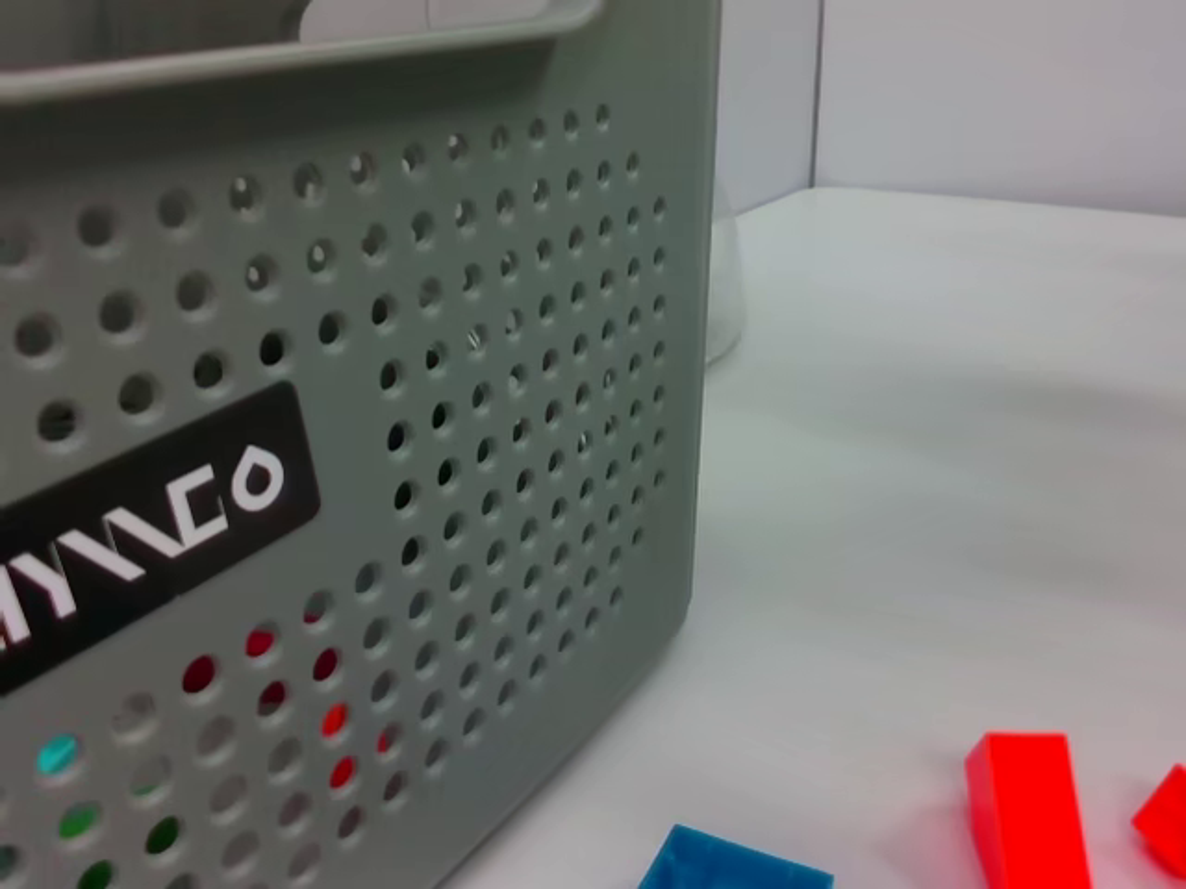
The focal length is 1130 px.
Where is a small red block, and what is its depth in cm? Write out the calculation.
Pixel: (1027, 828)
Opposite edges: (971, 822), (1077, 804)
Size in the image = √((1077 − 971)² + (822 − 804)²) = 108 px
Actual size ≈ 2.2 cm
Depth = focal length × actual size ÷ size in the image = 1130 × 2.2 ÷ 108 = 23.0 cm
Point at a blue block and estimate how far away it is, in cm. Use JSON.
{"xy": [693, 860], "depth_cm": 21.8}
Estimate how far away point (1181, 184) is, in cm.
71.8
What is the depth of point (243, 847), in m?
0.170
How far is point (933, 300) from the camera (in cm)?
57.3
